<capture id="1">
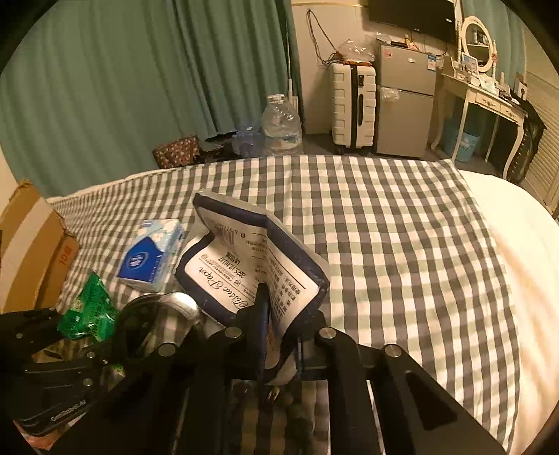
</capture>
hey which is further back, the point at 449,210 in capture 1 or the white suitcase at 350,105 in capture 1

the white suitcase at 350,105 in capture 1

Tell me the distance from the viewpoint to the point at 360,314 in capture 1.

0.129 metres

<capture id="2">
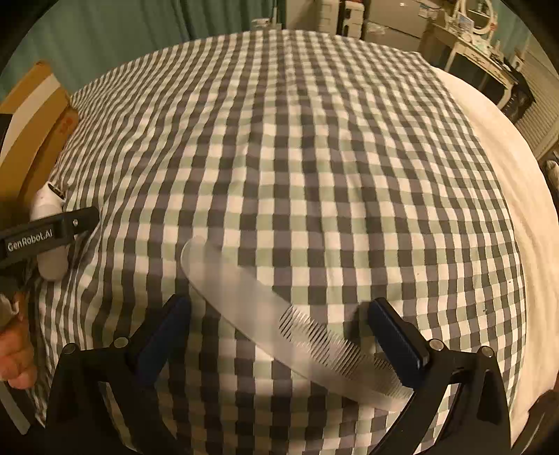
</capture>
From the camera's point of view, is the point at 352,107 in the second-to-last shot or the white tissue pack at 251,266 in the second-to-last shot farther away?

the point at 352,107 in the second-to-last shot

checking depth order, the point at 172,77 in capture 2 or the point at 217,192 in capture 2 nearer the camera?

the point at 217,192 in capture 2

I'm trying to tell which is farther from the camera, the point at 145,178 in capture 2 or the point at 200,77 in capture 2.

the point at 200,77 in capture 2

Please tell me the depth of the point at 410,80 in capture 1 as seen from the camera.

0.840 metres

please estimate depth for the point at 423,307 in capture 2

0.085 metres

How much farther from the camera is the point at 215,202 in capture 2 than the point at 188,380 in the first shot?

0.039 metres

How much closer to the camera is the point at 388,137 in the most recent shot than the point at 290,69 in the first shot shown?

1.154 metres

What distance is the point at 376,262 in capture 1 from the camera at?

0.150 metres

